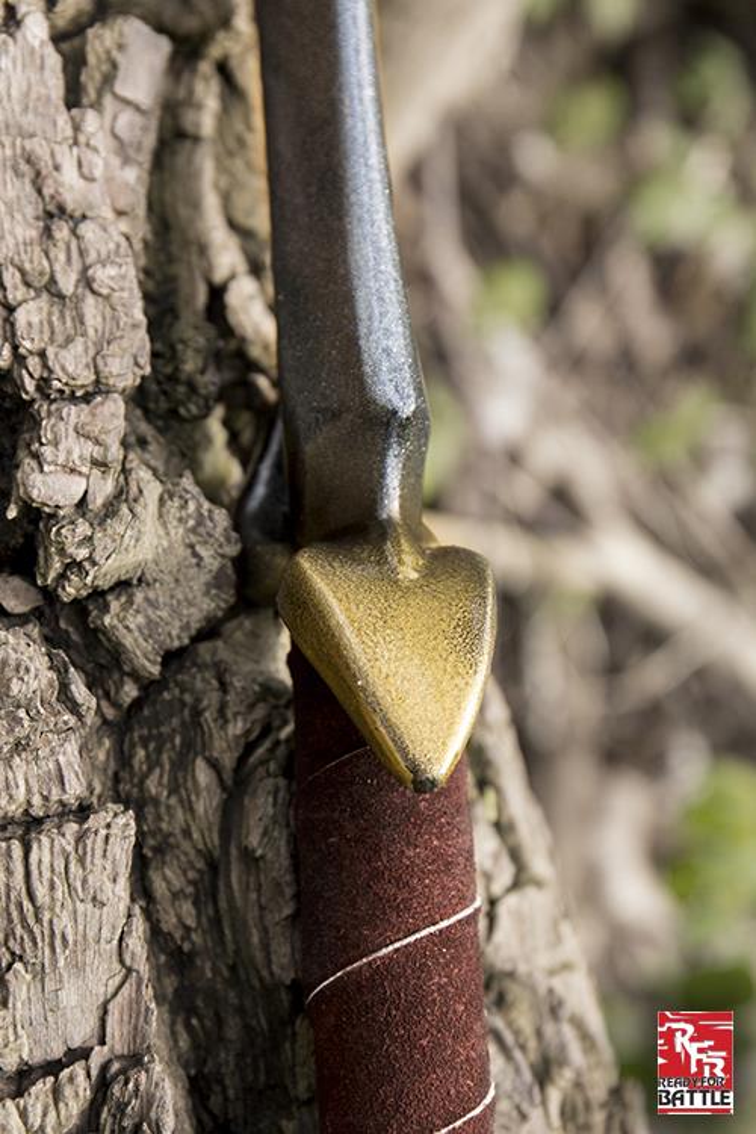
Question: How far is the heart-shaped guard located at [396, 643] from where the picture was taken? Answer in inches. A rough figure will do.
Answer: 15in

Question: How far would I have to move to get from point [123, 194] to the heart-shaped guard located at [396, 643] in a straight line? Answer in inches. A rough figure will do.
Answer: 5in

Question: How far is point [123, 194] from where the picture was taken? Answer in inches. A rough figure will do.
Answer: 17in

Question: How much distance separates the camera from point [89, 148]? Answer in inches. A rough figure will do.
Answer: 16in

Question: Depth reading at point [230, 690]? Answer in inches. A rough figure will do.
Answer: 16in

